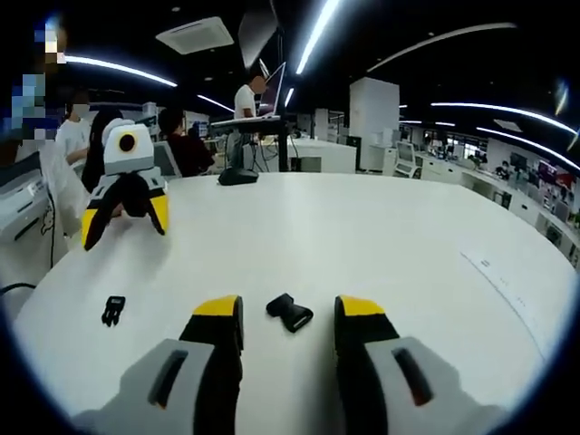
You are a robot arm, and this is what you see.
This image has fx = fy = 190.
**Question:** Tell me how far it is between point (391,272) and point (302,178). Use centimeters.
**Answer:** about 37.4 cm

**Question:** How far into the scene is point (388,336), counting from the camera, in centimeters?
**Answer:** about 6.2 cm

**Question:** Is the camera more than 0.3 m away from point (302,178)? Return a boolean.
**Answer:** true

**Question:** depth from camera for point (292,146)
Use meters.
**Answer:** about 1.807 m

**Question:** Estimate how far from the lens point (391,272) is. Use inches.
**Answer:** about 6.2 in

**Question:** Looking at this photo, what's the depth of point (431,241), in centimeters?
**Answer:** about 20.3 cm

